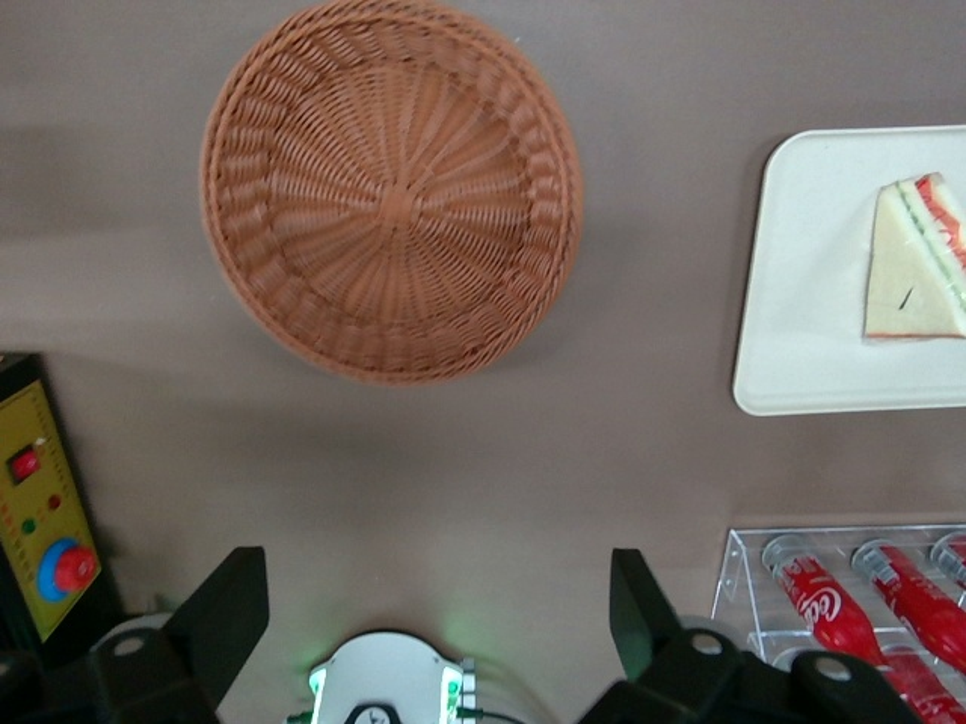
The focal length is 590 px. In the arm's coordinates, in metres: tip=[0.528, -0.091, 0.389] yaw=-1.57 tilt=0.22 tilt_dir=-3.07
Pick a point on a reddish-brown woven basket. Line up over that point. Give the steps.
Reddish-brown woven basket: pixel (394, 189)
Where the gripper would land: (463, 268)
Offset right in the image ≈ -0.055 m
Offset up in the image ≈ 0.068 m
Image right, in the arm's axes = (cos(yaw), sin(yaw)) = (cos(-1.57), sin(-1.57)) = (0.001, -1.000)
Image up, in the arm's axes = (-sin(yaw), cos(yaw)) = (1.000, 0.001)
Move = offset right · image right + offset up · image up = -0.055 · (0.001, -1.000) + 0.068 · (1.000, 0.001) = (0.068, 0.055) m
Goal = tip + move = (0.528, -0.091) + (0.068, 0.055) = (0.596, -0.036) m
Distance to move = √(0.068² + 0.055²) = 0.087 m
Lined up before the move (within 0.02 m)? 0.087 ≥ 0.02, so no
